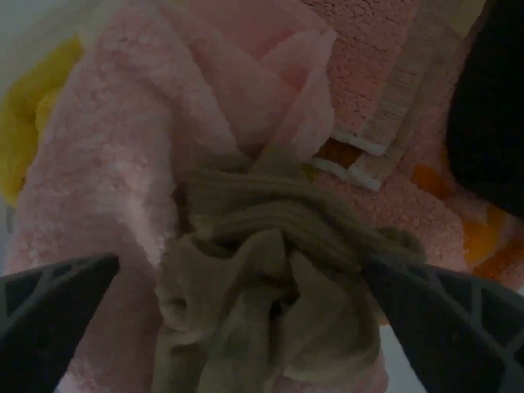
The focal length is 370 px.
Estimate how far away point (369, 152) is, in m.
0.17
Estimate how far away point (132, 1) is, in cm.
12.8
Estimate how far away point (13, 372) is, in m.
0.06
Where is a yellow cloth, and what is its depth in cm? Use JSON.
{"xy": [262, 291], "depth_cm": 11.1}
